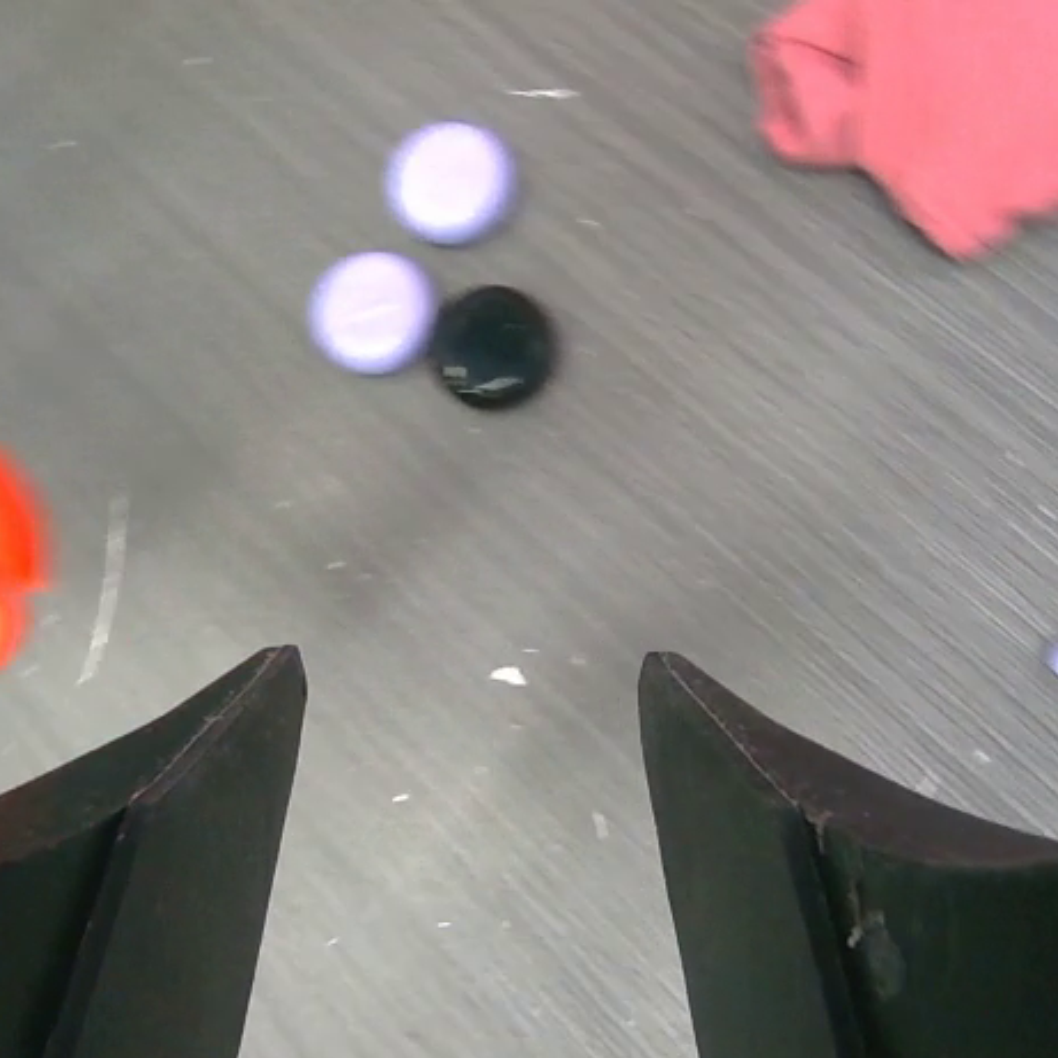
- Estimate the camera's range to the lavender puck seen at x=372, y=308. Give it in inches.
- 13.8 inches
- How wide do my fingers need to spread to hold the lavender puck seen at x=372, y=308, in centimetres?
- 5.0 centimetres
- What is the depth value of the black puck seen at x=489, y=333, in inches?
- 13.5 inches
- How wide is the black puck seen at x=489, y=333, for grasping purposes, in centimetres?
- 4.7 centimetres
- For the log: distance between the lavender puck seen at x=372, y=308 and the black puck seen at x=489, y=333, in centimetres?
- 4.8 centimetres
